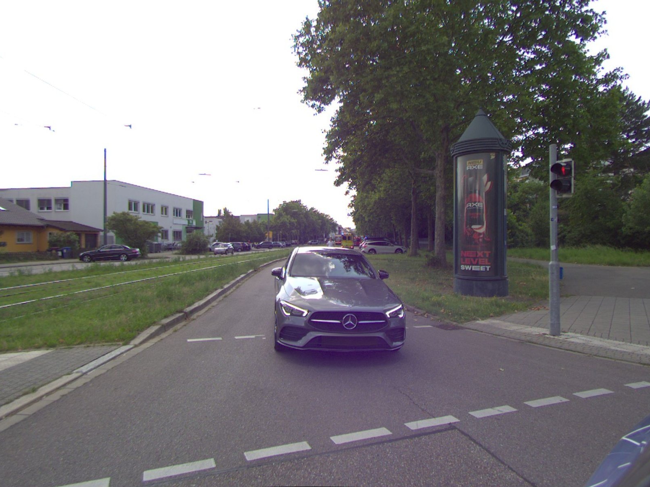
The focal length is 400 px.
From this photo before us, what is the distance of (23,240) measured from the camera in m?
41.2

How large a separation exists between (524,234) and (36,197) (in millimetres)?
59488

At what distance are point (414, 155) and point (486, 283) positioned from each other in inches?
557

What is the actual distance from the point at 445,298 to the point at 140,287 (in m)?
8.86

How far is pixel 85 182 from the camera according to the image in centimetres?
5180

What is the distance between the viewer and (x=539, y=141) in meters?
16.6

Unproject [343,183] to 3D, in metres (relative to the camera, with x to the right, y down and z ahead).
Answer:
(1.23, -4.00, 27.89)

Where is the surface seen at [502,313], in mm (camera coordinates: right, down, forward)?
(3919, 1497, 9068)

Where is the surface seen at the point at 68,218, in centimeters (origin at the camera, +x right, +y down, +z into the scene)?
(-3396, -320, 5213)

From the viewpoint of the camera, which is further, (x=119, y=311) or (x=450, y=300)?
(x=450, y=300)

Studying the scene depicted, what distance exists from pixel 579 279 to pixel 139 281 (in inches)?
685

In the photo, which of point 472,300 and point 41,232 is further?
point 41,232

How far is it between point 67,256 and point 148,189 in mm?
24676

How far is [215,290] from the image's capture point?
11208 mm

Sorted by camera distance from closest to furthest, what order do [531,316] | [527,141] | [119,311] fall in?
[119,311], [531,316], [527,141]

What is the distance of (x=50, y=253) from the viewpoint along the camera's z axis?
34832 mm

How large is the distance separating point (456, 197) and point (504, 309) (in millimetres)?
4073

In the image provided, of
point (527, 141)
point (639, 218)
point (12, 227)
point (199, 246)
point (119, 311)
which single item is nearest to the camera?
point (119, 311)

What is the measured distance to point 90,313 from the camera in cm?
781

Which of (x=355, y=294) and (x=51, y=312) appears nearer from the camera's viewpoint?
(x=355, y=294)

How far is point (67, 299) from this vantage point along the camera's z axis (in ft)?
33.7

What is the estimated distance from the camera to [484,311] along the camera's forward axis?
8.92m

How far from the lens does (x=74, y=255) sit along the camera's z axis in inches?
1484
